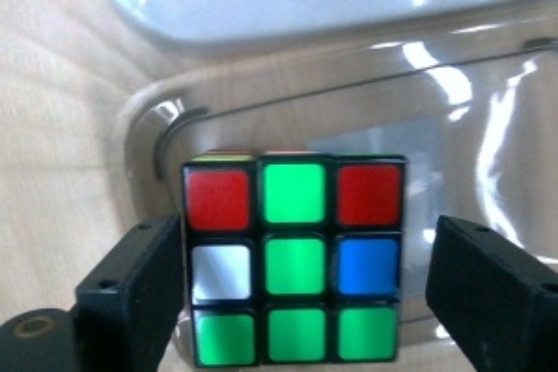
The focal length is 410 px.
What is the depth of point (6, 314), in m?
0.17
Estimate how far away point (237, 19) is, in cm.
14.4
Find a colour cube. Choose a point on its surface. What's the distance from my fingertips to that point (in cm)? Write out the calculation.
Where the fingertips would meet: at (298, 247), depth ≈ 11.2 cm
Colour cube: at (292, 212), depth ≈ 8.4 cm
Forward = object depth - fingertip depth = 8.4 - 11.2 = -2.8 cm
Right of the fingertips ≈ -0.3 cm
Down from the fingertips ≈ -0.9 cm
Distance = sqrt(forward^2 + right^2 + down^2) = sqrt((-2.8)^2 + (-0.3)^2 + (-0.9)^2) = 3.0 cm
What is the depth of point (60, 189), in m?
0.16
